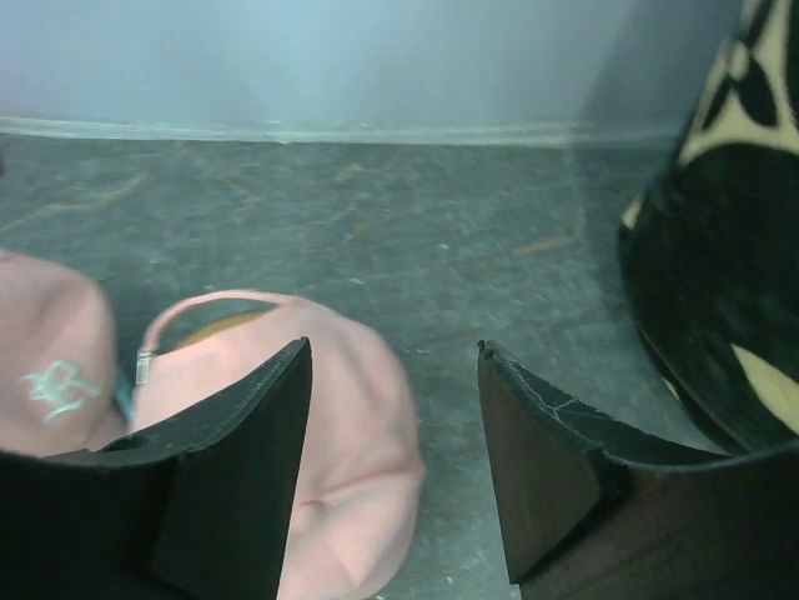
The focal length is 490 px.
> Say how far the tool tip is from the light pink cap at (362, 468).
12.9 cm
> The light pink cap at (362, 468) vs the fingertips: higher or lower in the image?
lower
